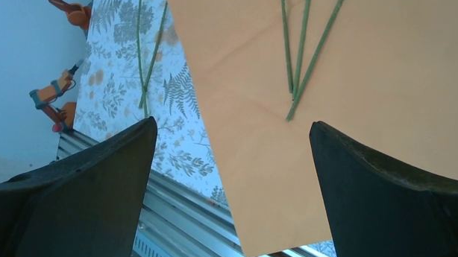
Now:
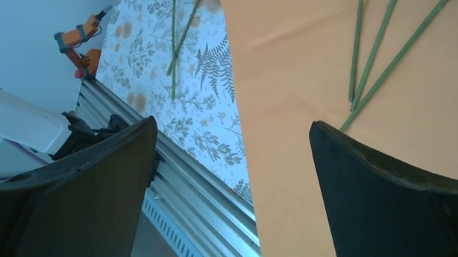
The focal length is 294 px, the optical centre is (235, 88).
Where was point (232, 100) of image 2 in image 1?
[198, 117]
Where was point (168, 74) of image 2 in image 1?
[140, 108]
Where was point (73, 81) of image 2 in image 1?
[51, 136]
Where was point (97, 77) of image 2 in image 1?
[74, 127]
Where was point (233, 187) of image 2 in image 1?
[210, 195]
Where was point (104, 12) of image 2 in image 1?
[76, 66]
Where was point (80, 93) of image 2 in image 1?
[59, 146]
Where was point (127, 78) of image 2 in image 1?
[104, 121]
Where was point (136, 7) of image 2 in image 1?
[105, 55]
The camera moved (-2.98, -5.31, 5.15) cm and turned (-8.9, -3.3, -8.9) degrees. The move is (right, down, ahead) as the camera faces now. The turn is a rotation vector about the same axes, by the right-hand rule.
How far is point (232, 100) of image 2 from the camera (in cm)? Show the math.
In image 1: (198, 117)
Lens distortion: small
With the camera's turn undone = (198, 117) rotated by (8.9, 3.3, 8.9) degrees = (215, 67)
Parallax in y = 67 - 100 = -33 px
Pixels from centre = 67 - 88 = -21 px
Depth = (focal length * move down - pixels from centre * move ahead) / parallax = (294 * (-5.31) - (-21) * 5.15) / (-33) = (-1561.14 - (-108.15)) / (-33) = -1452.99 / (-33) = 44.0 cm
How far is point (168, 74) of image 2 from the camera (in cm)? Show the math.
In image 1: (140, 108)
Lens distortion: small
With the camera's turn undone = (140, 108) rotated by (8.9, 3.3, 8.9) degrees = (160, 49)
Parallax in y = 49 - 74 = -25 px
Pixels from centre = 49 - 88 = -39 px
Depth = (focal length * move down - pixels from centre * move ahead) / parallax = (294 * (-5.31) - (-39) * 5.15) / (-25) = (-1561.14 - (-200.85)) / (-25) = -1360.29 / (-25) = 54.4 cm
